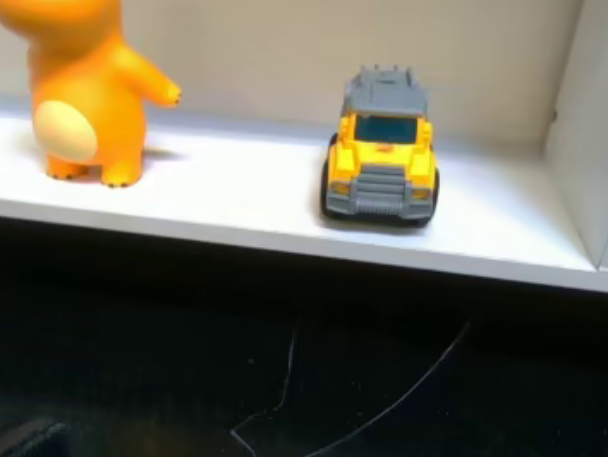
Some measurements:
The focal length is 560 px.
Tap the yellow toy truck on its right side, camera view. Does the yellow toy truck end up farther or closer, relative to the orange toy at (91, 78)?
Closer
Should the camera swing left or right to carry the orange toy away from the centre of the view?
Right
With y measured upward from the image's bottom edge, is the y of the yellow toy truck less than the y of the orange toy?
Yes
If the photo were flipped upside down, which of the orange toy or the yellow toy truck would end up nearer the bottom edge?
The orange toy
